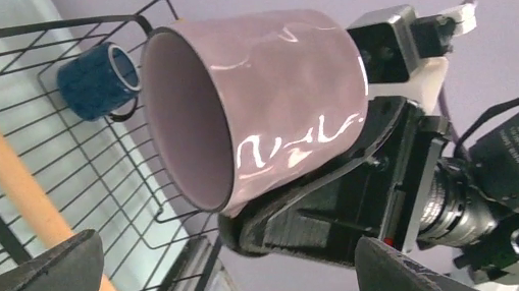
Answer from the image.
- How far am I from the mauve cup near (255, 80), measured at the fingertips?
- roughly 7.0 cm
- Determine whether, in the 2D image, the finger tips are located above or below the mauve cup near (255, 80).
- below
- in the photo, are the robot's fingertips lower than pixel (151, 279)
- no
